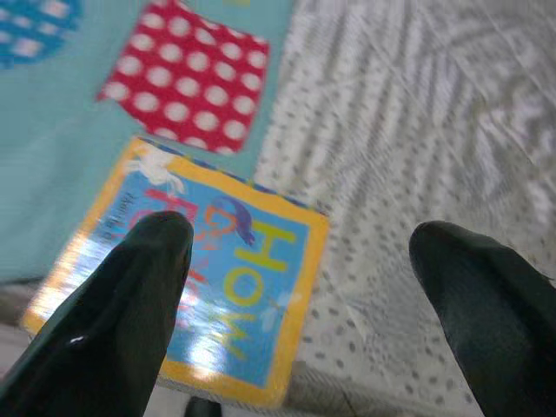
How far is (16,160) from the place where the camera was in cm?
28.4

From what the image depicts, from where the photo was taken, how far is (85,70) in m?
0.327

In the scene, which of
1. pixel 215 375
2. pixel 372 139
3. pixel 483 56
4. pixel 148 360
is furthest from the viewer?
pixel 483 56

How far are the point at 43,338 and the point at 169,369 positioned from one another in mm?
228

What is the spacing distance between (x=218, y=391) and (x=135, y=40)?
331 millimetres

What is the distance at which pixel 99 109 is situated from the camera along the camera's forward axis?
31.7 centimetres

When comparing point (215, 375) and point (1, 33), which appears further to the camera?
point (1, 33)

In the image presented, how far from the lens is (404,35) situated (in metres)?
0.448

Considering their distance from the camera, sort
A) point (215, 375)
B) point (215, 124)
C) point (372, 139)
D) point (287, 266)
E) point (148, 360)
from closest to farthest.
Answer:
point (148, 360)
point (215, 375)
point (287, 266)
point (215, 124)
point (372, 139)

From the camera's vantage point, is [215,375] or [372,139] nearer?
[215,375]

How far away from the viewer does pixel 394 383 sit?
1.006 ft

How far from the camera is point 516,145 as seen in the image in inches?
16.88

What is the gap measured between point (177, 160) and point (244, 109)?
0.294 ft

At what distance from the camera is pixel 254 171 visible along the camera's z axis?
340mm

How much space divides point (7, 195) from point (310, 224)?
9.77 inches

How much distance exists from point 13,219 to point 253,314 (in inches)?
7.84

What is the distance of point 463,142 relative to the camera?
0.412 m

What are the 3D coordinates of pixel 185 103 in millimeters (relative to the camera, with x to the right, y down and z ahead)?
(-93, -102, 342)

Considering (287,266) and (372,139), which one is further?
(372,139)

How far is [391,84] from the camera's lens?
41.5 centimetres

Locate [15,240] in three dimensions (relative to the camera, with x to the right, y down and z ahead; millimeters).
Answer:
(-201, 24, 263)

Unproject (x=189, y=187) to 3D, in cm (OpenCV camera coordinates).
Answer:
(-8.0, -1.9, 30.9)

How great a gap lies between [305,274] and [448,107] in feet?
0.923
